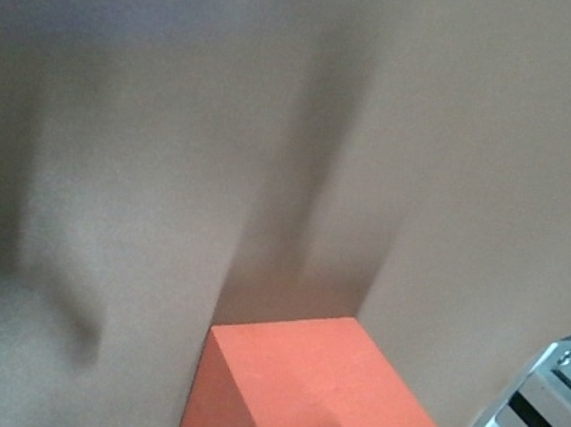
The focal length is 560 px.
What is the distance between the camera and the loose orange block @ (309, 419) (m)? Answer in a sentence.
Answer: The distance between the lens and the loose orange block @ (309, 419) is 0.157 m.
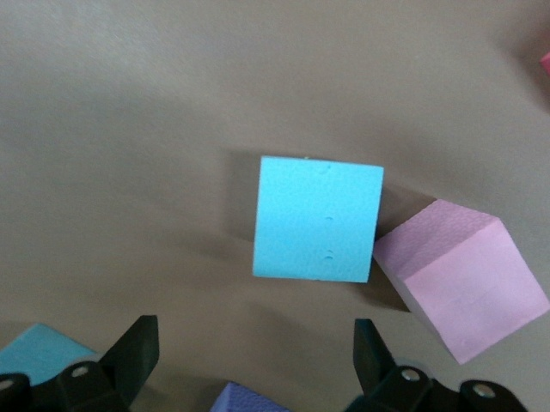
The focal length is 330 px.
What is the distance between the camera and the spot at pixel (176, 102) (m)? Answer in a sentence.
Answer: The distance between the lens and the spot at pixel (176, 102) is 0.207 m.
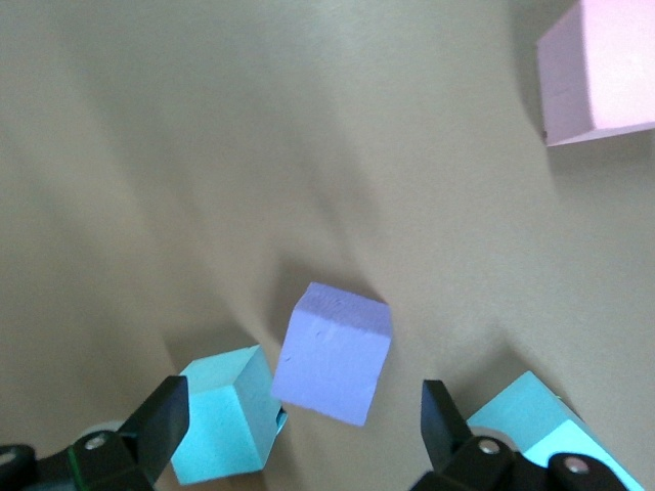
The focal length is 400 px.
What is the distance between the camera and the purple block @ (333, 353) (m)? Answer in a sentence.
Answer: The distance between the lens and the purple block @ (333, 353) is 0.228 m.
